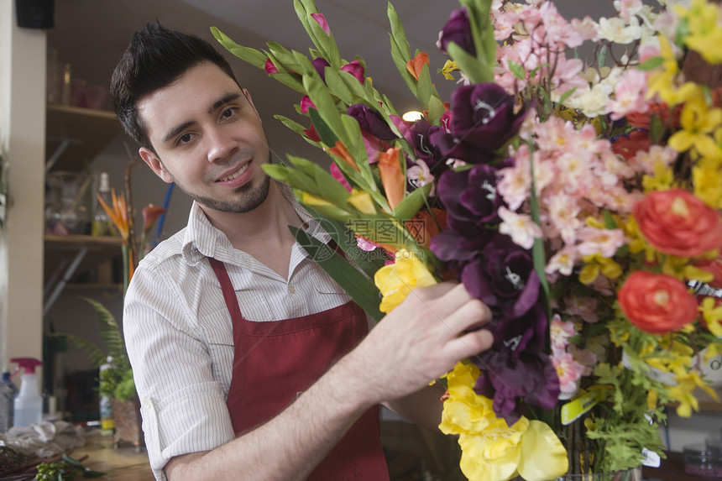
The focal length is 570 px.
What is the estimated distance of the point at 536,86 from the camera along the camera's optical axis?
40cm

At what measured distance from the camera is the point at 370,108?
47 centimetres

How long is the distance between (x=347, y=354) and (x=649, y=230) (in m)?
0.26

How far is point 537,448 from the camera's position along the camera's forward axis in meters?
0.40

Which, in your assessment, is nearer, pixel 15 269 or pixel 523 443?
pixel 523 443

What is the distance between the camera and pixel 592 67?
42 cm

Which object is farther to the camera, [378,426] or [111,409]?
[111,409]

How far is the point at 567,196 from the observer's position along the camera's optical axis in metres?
0.33

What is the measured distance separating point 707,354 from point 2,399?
173 cm

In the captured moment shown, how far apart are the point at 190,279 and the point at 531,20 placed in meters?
0.48

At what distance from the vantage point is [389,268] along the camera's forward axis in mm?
412

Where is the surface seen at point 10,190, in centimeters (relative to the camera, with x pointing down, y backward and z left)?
(-16, -179, 111)

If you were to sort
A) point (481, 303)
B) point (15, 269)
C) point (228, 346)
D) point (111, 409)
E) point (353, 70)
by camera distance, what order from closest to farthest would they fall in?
point (481, 303), point (353, 70), point (228, 346), point (111, 409), point (15, 269)

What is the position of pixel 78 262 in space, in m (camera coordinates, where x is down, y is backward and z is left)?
(0.08, -2.03, 1.02)

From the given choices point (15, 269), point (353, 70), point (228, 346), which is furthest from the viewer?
point (15, 269)

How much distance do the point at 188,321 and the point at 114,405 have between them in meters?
0.92

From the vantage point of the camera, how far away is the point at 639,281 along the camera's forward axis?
31 centimetres

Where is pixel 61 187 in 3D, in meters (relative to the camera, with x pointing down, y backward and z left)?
(-0.17, -1.86, 0.99)

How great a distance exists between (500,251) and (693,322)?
0.39 feet

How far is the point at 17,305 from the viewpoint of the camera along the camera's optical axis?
1763mm

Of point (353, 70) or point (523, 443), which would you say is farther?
point (353, 70)

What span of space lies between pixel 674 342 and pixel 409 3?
0.35 metres

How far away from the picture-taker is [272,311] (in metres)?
0.72
